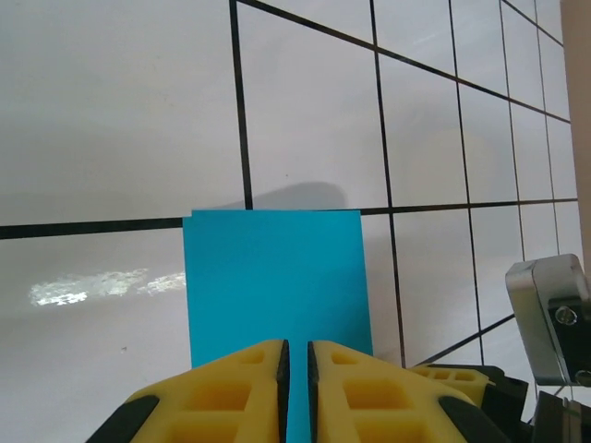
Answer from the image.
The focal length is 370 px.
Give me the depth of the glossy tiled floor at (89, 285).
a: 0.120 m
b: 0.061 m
a

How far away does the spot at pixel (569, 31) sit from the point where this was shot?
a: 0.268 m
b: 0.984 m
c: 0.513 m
c

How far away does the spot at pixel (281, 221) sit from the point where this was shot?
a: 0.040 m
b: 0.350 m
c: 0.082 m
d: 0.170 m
d

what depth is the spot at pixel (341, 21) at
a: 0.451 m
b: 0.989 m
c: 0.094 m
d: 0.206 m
d

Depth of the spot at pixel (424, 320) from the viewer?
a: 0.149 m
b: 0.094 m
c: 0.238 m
c

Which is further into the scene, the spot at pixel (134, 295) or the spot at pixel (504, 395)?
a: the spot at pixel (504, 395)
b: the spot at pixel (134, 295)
a

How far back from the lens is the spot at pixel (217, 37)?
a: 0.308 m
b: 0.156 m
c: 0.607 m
b

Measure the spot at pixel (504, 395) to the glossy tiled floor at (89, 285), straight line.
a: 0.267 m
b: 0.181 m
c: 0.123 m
b

